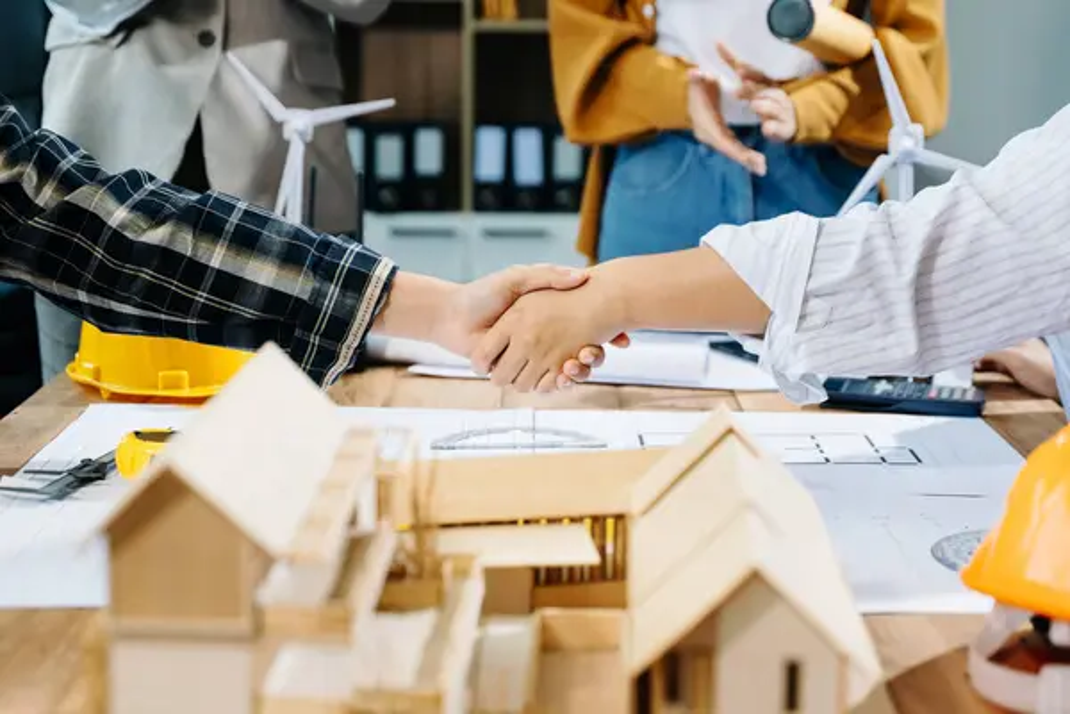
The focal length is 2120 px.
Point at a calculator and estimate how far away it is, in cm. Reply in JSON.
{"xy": [903, 397], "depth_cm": 218.9}
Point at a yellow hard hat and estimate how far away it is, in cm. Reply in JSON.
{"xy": [152, 365], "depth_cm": 222.7}
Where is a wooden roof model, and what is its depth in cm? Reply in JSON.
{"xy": [735, 543], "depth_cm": 133.5}
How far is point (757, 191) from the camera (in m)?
2.801
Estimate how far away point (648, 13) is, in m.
2.752
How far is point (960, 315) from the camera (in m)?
1.839
